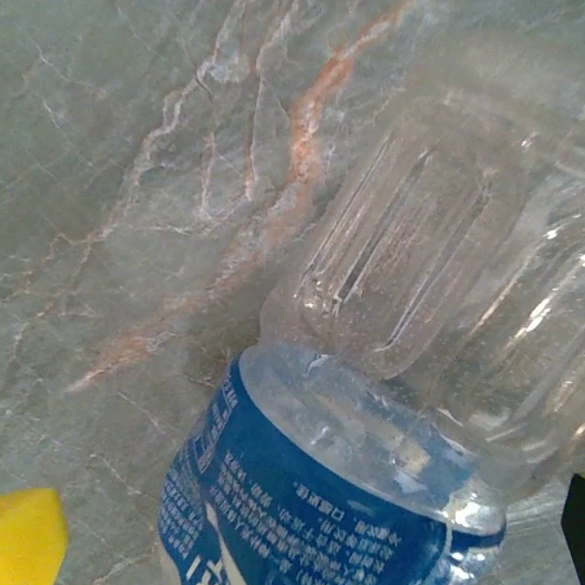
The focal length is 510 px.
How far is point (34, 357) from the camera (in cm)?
15.2
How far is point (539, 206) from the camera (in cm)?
12.8
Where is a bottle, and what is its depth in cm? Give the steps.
Pixel: (523, 237)
Opposite edges: (287, 268), (571, 447)
Apparent size = √((571 − 287)² + (447 − 268)²) = 336 px
Real size ≈ 9.2 cm
Distance from the camera = focal length × real size ÷ apparent size = 510 × 9.2 ÷ 336 = 14.0 cm
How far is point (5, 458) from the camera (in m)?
0.160
